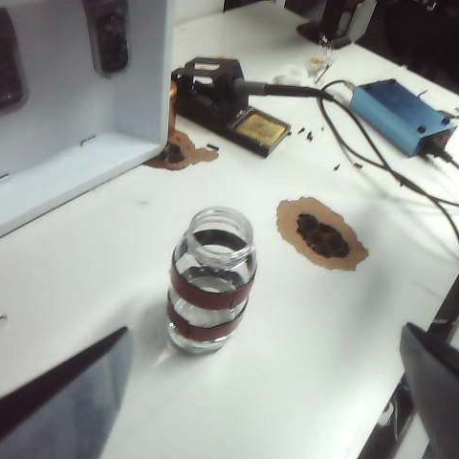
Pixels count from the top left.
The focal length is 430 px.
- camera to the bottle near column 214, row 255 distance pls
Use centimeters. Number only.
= 28.2
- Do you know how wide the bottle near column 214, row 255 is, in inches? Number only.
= 2.2
